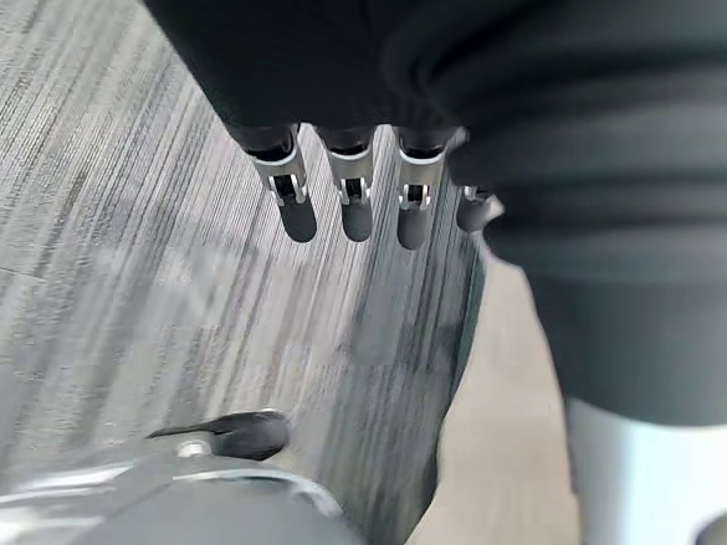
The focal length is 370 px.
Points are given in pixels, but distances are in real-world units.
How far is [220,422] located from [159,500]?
0.31 m

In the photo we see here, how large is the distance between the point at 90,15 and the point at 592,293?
686mm

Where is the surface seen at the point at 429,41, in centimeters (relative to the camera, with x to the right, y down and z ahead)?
(0.9, -3.3, 5.5)

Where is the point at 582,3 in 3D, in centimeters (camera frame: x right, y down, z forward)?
(2.4, -2.9, 4.1)

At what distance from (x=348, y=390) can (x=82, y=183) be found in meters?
0.46

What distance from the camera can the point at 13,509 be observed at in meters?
0.18

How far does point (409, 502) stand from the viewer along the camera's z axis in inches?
24.16

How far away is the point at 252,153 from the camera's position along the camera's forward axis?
0.12m

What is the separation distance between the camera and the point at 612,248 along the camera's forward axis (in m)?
0.05

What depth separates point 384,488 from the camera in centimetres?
60.0

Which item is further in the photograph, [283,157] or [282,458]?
[282,458]

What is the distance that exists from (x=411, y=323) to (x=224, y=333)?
0.30m

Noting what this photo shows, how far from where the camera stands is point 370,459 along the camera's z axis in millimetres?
596

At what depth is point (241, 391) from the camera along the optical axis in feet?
1.75

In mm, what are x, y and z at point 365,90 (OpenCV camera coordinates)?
(0, -35, 73)

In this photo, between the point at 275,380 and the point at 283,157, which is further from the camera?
the point at 275,380

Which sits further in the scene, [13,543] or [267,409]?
[267,409]

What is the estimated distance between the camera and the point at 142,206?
50.5 centimetres

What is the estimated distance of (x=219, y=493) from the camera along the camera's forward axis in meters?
0.21

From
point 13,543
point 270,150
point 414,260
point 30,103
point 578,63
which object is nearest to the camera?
point 578,63

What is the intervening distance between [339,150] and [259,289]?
1.456ft

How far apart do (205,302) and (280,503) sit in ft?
1.22

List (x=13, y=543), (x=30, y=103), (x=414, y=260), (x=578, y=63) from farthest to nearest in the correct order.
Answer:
(x=414, y=260), (x=30, y=103), (x=13, y=543), (x=578, y=63)
